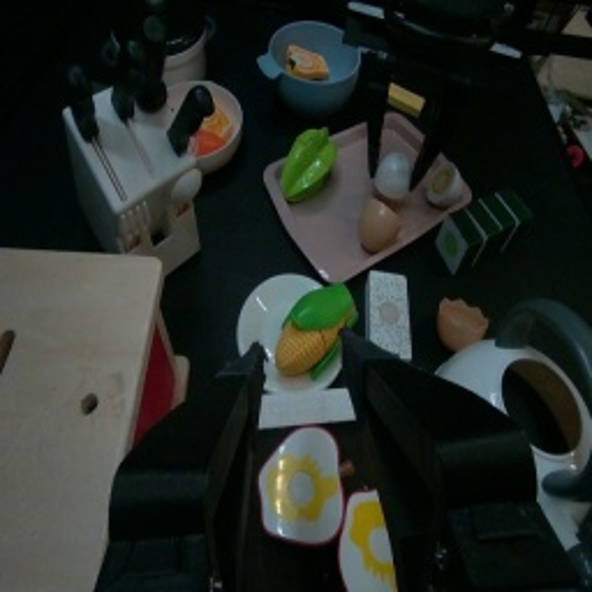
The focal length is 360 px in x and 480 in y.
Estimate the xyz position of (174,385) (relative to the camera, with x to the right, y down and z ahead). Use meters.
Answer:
(-0.097, 0.051, 0.286)

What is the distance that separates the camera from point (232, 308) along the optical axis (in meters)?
0.33

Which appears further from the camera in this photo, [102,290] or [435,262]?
[435,262]

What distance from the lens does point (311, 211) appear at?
1.278 ft

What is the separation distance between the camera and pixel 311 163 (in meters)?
0.39

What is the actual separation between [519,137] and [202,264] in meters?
0.43

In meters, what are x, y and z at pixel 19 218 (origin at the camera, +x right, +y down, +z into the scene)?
(-0.276, -0.060, 0.357)

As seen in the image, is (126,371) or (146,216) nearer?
(126,371)

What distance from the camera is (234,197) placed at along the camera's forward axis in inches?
15.34

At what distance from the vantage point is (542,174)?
451mm

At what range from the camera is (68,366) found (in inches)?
7.42

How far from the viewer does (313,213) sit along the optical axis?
388 mm

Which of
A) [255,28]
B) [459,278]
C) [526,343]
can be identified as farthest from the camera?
[255,28]

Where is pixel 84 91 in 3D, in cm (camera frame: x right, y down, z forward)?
(-12.4, -9.1, 21.0)

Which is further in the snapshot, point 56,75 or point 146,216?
point 56,75

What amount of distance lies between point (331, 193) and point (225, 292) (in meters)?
0.15

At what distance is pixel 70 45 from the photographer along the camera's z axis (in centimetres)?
49.6

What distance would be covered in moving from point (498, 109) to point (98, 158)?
508mm

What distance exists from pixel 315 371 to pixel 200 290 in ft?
0.40

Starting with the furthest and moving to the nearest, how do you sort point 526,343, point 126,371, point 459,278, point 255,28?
point 255,28
point 459,278
point 526,343
point 126,371

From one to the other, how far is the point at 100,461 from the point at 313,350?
6.35 inches

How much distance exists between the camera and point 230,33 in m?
0.54

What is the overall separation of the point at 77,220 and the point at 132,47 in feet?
0.64
